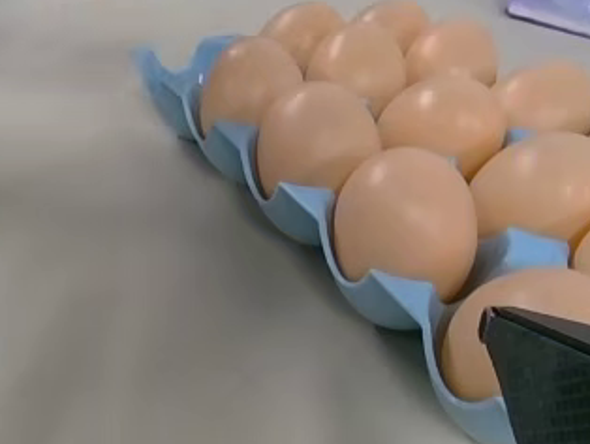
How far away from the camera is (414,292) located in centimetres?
20.9

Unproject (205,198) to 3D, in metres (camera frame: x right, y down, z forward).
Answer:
(-0.036, -0.009, 0.301)

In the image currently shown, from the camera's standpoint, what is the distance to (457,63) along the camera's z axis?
34.1 cm

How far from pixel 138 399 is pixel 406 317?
0.260ft

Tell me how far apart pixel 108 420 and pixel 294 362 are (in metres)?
0.060

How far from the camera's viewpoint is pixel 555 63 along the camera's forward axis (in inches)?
12.45

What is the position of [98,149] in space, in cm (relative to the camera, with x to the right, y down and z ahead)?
(-8.6, -3.2, 32.2)

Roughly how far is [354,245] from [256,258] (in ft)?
0.183

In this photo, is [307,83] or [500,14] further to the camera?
[500,14]

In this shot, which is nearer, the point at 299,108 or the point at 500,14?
the point at 299,108

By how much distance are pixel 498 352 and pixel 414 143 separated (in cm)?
17.3

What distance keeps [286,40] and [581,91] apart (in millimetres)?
123

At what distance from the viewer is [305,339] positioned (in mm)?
235

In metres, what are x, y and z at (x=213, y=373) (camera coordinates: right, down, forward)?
(-0.024, 0.044, 0.215)

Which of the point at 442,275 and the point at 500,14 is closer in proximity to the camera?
the point at 442,275

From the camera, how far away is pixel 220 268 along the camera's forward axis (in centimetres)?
26.2

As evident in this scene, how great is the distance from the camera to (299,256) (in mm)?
274

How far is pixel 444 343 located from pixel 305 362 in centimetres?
4.5

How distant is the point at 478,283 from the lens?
22.5 cm

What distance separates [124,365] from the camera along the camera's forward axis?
8.34 inches

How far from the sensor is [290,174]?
0.250m
